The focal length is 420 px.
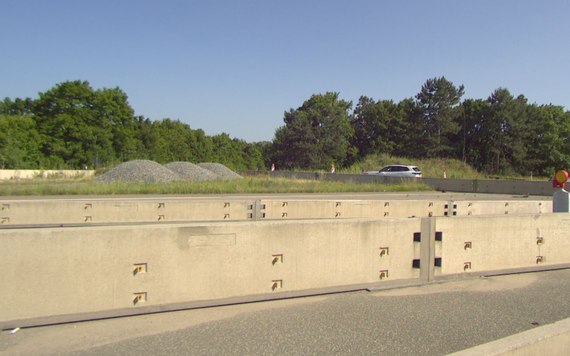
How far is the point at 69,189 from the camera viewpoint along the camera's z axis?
17373mm

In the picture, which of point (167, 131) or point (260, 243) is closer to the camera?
point (260, 243)

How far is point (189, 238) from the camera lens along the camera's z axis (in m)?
4.47

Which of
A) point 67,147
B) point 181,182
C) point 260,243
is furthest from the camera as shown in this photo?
point 67,147

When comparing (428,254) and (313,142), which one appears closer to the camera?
(428,254)

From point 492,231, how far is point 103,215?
298 inches

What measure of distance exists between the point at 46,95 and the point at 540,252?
56.0 m

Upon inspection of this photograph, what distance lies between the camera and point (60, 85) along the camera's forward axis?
1973 inches

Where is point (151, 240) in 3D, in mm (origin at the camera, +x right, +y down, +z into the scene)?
(-1353, 613, 4311)

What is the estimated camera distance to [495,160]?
50.9m

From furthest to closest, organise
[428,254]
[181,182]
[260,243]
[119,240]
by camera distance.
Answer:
[181,182] → [428,254] → [260,243] → [119,240]

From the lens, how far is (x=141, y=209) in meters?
9.42

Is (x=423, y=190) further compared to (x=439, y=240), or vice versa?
(x=423, y=190)

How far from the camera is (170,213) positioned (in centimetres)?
962

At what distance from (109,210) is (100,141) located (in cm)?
4624

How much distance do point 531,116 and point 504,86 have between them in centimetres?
677

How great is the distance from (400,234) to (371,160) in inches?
1493

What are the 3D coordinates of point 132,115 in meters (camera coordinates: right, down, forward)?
(-20.02, -7.83, 55.45)

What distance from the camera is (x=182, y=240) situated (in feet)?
14.5

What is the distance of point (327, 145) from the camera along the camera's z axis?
5500 cm

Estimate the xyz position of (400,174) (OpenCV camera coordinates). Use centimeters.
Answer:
(809, -23, 2981)

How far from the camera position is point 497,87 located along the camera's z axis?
50232 millimetres

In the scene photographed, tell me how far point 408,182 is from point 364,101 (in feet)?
126
